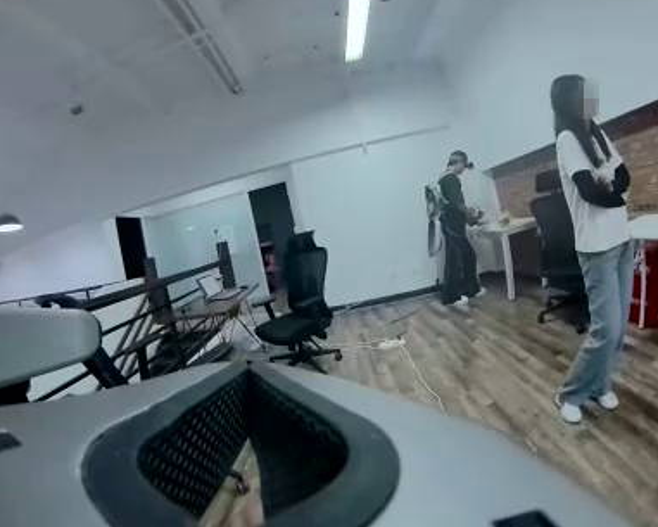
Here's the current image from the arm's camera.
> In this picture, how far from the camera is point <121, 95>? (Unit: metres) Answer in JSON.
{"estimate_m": 2.30}
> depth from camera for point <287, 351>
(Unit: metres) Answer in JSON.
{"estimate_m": 2.54}
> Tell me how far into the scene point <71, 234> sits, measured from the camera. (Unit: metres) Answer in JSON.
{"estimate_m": 3.26}
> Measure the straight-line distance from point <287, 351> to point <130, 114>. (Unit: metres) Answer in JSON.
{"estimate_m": 4.02}
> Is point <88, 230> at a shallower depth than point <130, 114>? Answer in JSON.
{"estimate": false}
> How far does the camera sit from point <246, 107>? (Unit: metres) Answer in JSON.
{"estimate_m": 3.22}
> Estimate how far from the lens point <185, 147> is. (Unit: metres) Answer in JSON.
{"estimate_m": 3.19}
